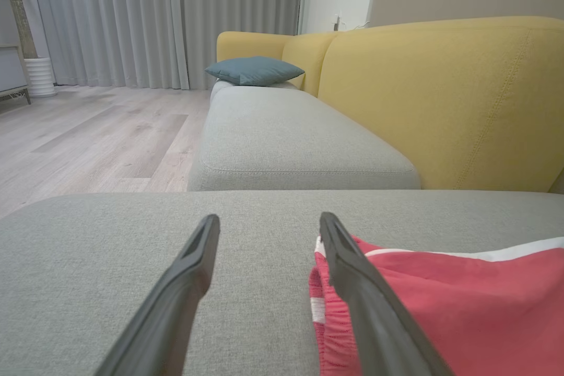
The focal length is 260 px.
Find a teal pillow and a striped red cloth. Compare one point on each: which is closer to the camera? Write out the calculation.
Teal pillow: pixel (259, 71), depth ≈ 150.9 cm
Striped red cloth: pixel (503, 304), depth ≈ 17.4 cm
Depths: 17.4 < 150.9
Closer: striped red cloth
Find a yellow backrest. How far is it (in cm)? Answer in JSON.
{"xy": [473, 90], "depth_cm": 52.5}
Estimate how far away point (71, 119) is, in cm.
190.7
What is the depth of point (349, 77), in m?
1.099
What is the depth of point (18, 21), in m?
2.223
